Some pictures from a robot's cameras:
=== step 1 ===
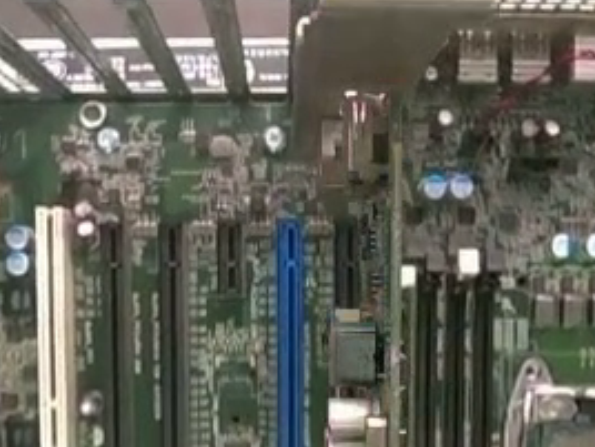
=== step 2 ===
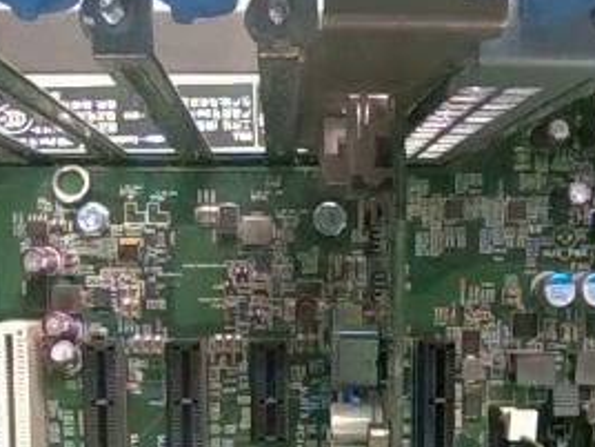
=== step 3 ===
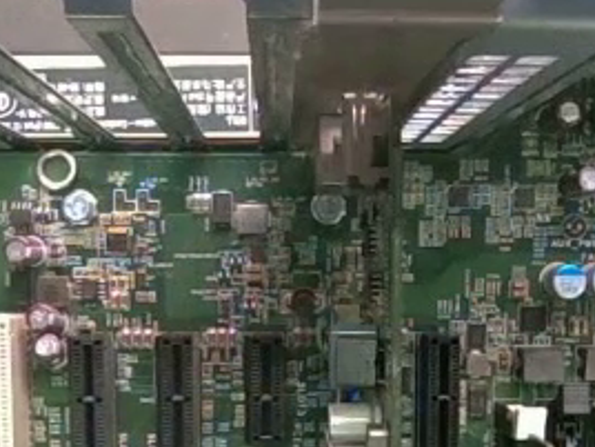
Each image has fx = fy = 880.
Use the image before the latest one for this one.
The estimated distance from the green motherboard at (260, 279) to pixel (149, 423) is five centimetres.
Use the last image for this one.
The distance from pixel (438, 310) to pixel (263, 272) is four centimetres.
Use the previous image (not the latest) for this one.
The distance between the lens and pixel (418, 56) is twelve centimetres.
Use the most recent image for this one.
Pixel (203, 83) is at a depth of fifteen centimetres.
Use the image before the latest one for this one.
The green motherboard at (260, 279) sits twenty-two centimetres from the camera.
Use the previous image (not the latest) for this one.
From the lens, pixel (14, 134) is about eighteen centimetres away.
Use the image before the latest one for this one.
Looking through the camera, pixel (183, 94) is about fourteen centimetres away.
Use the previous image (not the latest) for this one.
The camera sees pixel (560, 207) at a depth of twenty-two centimetres.
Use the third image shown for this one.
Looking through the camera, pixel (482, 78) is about thirteen centimetres away.
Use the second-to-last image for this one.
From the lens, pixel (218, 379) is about twenty-two centimetres away.
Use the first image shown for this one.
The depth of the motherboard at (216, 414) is thirty-one centimetres.
